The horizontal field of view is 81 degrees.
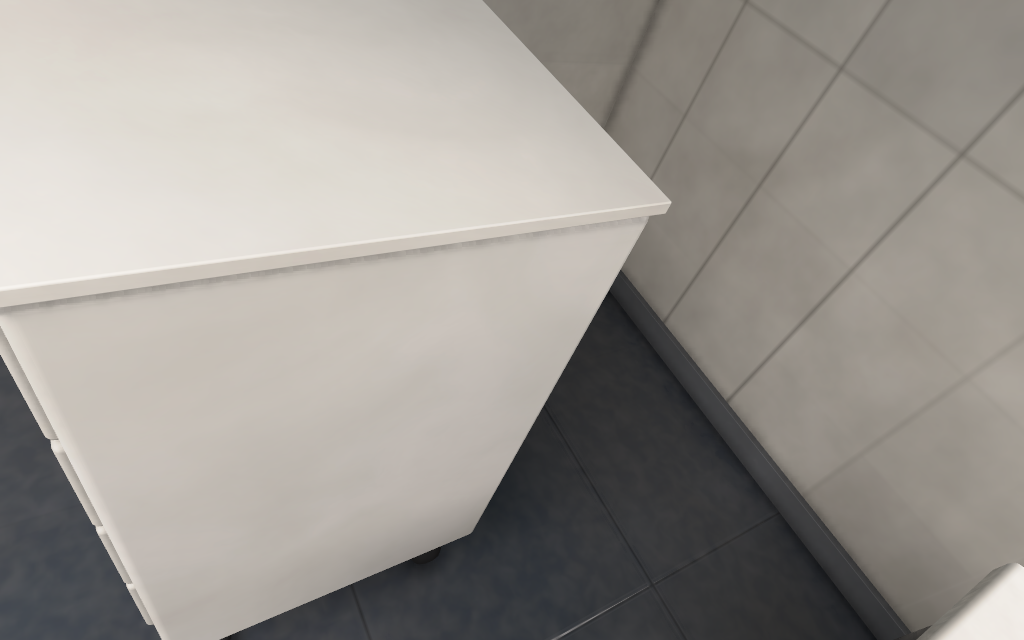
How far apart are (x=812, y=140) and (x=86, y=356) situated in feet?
4.581

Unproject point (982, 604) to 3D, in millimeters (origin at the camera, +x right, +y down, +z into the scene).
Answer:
(488, 295, 619)

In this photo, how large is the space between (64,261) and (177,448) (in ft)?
0.696

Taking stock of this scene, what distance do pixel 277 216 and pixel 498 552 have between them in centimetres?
106.3

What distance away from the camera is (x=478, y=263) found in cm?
49.5

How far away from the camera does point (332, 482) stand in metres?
0.672

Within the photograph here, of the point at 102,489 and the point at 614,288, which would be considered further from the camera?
the point at 614,288

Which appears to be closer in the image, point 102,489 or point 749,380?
point 102,489

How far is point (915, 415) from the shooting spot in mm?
1251

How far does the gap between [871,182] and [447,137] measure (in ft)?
3.541

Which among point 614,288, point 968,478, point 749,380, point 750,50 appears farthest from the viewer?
point 614,288

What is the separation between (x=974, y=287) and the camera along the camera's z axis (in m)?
1.117

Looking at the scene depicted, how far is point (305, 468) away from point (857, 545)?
1.363 m

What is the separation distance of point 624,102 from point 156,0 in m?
1.452

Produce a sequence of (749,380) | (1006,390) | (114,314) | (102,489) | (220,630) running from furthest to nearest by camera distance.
(749,380) > (1006,390) > (220,630) > (102,489) > (114,314)

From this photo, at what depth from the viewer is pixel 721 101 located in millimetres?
1501

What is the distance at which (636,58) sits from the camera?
171.0 cm

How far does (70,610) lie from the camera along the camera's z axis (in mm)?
1016

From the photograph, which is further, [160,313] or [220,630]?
[220,630]

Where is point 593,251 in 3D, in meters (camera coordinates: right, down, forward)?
(0.077, -0.065, 0.566)

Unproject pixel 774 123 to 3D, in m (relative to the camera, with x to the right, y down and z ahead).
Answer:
(0.612, -0.458, 1.392)

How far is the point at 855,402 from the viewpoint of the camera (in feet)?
4.447

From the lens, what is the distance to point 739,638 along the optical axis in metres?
1.311
